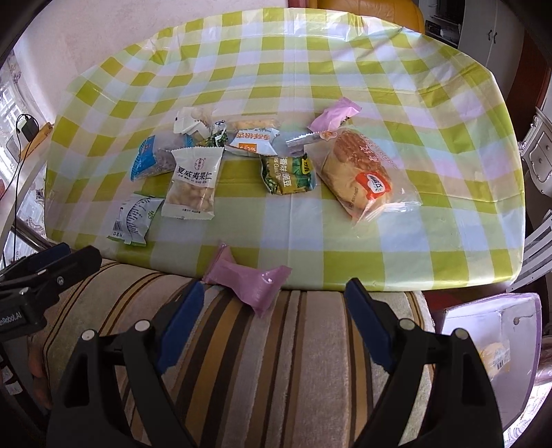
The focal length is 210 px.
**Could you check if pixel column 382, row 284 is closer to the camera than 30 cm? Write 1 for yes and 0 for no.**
1

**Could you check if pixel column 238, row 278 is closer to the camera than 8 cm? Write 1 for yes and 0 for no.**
0

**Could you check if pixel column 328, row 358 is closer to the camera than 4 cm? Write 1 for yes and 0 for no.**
0

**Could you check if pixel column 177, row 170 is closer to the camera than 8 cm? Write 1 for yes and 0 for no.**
0

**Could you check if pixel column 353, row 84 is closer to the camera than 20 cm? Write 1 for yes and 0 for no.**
0

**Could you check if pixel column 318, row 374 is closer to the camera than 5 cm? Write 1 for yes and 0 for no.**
0

